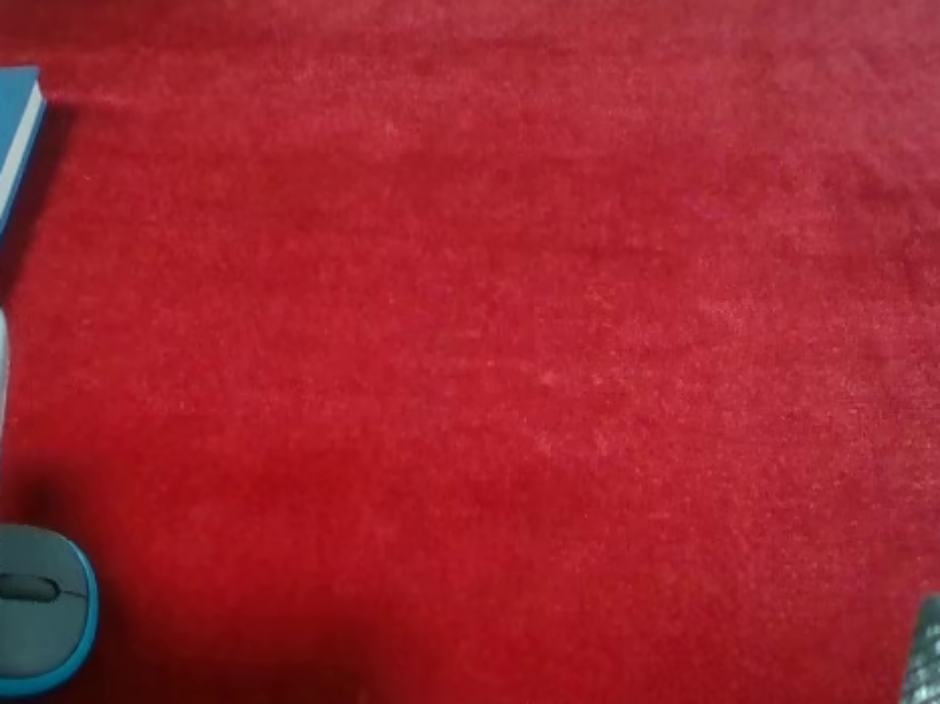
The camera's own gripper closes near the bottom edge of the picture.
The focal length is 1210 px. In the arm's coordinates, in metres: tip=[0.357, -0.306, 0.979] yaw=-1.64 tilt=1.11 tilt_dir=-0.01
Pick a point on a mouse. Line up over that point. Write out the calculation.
Mouse: at (37, 632)
Where the gripper would land: below the image
Error right in the image ~ -0.131 m
Error up in the image ~ 0.129 m
Image right, in the arm's axes = (cos(yaw), sin(yaw)) = (cos(-1.64), sin(-1.64)) = (-0.069, -0.998)
Image up, in the arm's axes = (-sin(yaw), cos(yaw)) = (0.998, -0.069)
Move = error right * image right + error up * image up = -0.131 * (-0.069, -0.998) + 0.129 * (0.998, -0.069) = (0.138, 0.122) m
Target = tip + move = (0.357, -0.306) + (0.138, 0.122) = (0.495, -0.184) m
Distance to move = sqrt(0.138**2 + 0.122**2) = 0.184 m
Lined up before moving (within 0.02 m)? 0.184 >= 0.02, so no
